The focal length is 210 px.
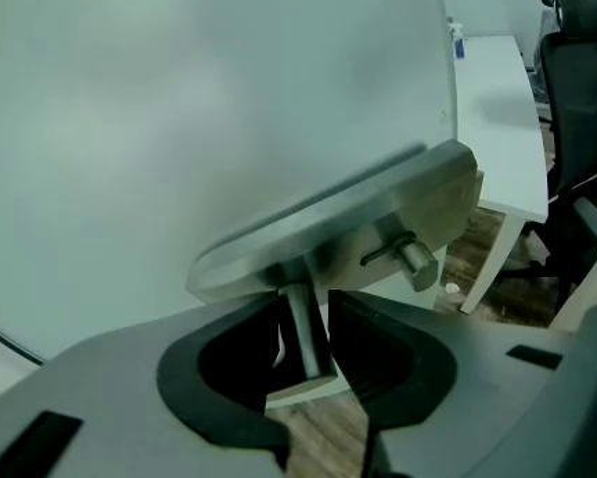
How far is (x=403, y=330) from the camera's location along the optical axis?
2.51 inches

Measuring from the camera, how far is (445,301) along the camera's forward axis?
85.5 centimetres

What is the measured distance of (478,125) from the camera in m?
0.445

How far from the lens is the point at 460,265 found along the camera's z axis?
3.003ft

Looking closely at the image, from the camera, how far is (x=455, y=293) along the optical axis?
856mm

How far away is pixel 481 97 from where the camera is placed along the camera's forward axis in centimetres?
49.9

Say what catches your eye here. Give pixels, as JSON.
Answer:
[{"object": "brushed-metal door handle", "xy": [337, 212]}, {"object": "round metal post", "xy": [306, 324]}, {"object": "small cylindrical lock knob", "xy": [409, 252]}, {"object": "black office chair", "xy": [578, 143]}]

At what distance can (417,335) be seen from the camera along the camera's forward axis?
60 mm

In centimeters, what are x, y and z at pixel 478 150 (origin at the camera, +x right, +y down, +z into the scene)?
(47.3, -20.7, 40.7)

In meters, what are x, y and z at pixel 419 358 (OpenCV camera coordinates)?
(0.034, 0.036, 0.054)

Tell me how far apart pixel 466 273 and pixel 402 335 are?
1.152 m

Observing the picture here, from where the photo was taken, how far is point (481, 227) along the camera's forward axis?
3.138 ft
